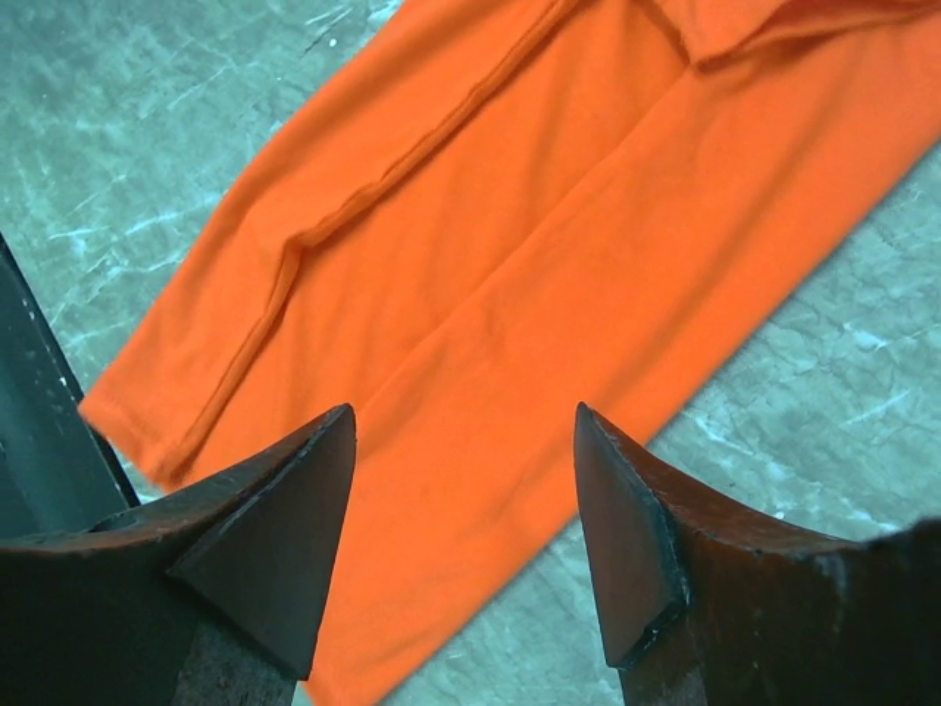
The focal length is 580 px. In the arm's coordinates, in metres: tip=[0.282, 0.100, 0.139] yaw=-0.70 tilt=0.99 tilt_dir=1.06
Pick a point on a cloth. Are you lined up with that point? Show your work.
Cloth: at (540, 206)
Spot straight below the gripper: (548, 412)
Offset right in the image ≈ -0.003 m
Offset up in the image ≈ 0.098 m
Image right, in the arm's axes = (cos(yaw), sin(yaw)) = (cos(-0.70), sin(-0.70)) = (0.765, -0.644)
Image up, in the arm's axes = (-sin(yaw), cos(yaw)) = (0.644, 0.765)
Move = offset right × image right + offset up × image up = -0.003 × (0.765, -0.644) + 0.098 × (0.644, 0.765) = (0.061, 0.077) m
Goal = tip + move = (0.282, 0.100) + (0.061, 0.077) = (0.343, 0.177) m
Distance to move = √(0.061² + 0.077²) = 0.098 m
Lined up (within 0.02 m)? 0.098 ≥ 0.02, so no
